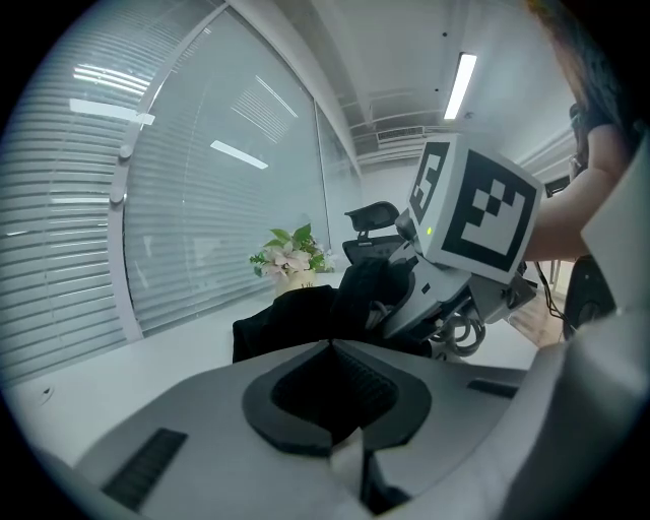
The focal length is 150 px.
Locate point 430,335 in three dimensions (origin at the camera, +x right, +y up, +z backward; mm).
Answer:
(83, -59, -102)

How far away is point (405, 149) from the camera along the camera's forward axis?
8.016 ft

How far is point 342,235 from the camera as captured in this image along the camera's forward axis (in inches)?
56.85

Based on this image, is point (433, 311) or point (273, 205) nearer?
point (433, 311)

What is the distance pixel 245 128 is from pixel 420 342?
0.787 meters

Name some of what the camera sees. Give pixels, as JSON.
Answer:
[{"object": "bag", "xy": [284, 325]}]

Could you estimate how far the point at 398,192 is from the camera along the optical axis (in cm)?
289.1

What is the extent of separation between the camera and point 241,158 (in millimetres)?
445

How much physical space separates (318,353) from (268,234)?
57.1cm

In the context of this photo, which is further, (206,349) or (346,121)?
(346,121)

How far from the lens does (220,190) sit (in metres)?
0.388

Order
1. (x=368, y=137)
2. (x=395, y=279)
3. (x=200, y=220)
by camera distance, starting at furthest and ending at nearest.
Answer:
(x=368, y=137) > (x=200, y=220) > (x=395, y=279)

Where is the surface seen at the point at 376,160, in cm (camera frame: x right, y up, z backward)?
(108.5, 220.3, -287.6)

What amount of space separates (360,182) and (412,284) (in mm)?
3425

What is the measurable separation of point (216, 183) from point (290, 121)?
72.0 cm

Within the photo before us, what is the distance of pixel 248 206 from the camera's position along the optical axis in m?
0.492

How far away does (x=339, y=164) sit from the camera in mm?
1636

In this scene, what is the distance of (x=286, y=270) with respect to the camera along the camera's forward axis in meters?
0.379
